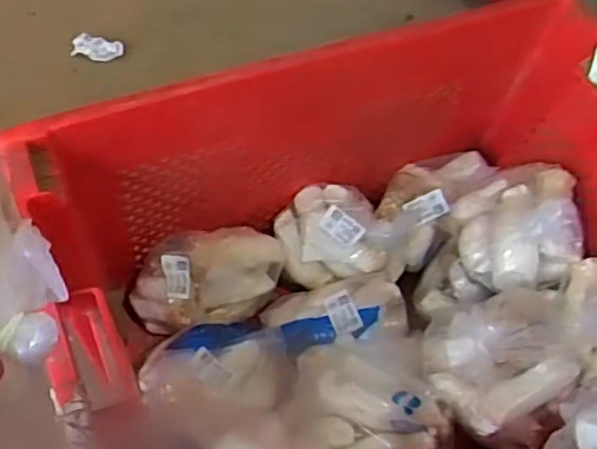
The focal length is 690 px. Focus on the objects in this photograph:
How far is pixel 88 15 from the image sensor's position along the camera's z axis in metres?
1.100

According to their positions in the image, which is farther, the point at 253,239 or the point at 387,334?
the point at 253,239

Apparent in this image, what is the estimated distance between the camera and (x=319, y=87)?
27.27 inches

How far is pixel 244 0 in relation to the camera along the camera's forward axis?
3.837ft

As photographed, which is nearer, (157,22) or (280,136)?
(280,136)

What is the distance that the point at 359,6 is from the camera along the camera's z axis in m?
1.124

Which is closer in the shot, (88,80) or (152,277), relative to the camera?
(152,277)

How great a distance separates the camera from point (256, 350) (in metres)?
0.729

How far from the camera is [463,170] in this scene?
875mm

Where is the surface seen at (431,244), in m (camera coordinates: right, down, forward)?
(0.166, 0.025, 0.873)

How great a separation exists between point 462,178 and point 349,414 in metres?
0.391

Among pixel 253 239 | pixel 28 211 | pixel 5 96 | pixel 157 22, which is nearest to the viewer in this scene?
pixel 28 211

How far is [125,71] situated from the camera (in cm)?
99.4

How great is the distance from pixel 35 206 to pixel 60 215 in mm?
25

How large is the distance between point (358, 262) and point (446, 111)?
0.221m

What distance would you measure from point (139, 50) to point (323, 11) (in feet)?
1.004

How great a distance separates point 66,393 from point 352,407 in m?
0.251

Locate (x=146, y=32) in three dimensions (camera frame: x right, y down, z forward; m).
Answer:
(-0.237, -0.300, 1.066)

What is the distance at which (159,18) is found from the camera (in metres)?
1.097

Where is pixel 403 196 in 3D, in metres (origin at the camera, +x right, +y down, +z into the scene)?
(0.125, -0.034, 0.837)

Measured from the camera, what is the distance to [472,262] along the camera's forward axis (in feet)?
2.435

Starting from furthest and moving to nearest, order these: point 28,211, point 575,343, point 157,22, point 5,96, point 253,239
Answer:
point 157,22 > point 5,96 > point 253,239 > point 575,343 > point 28,211

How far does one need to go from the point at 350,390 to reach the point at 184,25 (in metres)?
0.691
